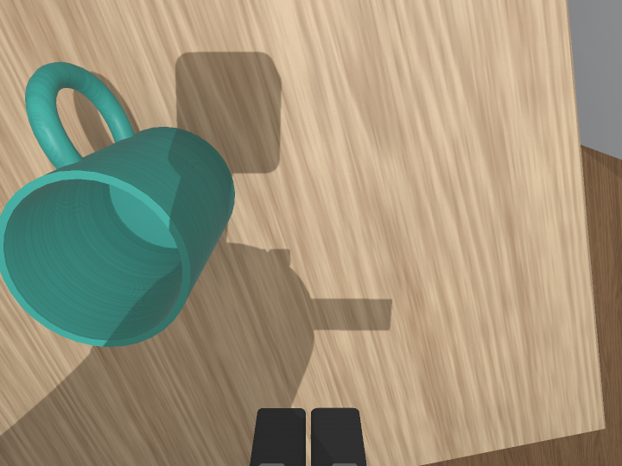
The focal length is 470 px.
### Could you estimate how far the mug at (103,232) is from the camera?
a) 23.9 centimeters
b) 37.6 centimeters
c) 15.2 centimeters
a

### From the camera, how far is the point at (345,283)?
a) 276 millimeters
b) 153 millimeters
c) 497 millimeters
a

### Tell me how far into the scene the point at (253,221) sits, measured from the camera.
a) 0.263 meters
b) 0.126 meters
a

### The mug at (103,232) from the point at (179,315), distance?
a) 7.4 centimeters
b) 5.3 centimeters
a

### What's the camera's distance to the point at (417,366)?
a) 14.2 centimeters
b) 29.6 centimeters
b

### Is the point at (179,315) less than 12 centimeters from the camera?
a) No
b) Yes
a

